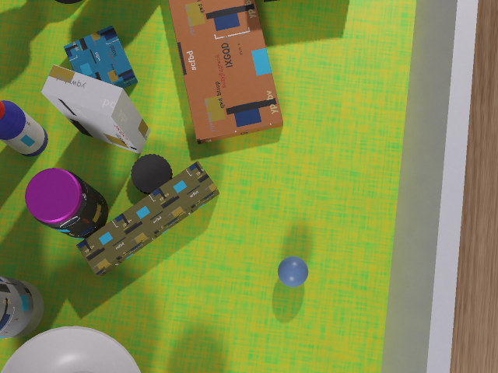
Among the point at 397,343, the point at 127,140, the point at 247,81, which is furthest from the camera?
the point at 247,81

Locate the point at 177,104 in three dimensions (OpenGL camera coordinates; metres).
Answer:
(-0.101, 0.115, -0.974)

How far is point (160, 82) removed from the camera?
982 mm

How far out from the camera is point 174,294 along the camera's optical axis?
3.019ft

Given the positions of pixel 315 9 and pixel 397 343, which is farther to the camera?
pixel 315 9

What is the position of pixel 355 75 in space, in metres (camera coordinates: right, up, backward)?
(0.148, 0.154, -0.971)

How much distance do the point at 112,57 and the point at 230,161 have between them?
218 millimetres

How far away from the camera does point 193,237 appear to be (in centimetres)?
93.4

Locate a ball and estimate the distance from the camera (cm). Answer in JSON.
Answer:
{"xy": [292, 271], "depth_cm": 87.9}

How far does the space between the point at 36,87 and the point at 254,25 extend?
1.052 feet

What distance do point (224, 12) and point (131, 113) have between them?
0.224 m

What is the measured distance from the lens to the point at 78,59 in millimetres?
965

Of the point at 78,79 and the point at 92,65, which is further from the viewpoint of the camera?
the point at 92,65

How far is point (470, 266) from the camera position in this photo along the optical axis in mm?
1793

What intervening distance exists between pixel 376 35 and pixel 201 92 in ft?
0.854

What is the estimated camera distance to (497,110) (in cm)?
187.5

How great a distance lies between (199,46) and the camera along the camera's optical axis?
38.14 inches

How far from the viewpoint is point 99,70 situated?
37.79 inches
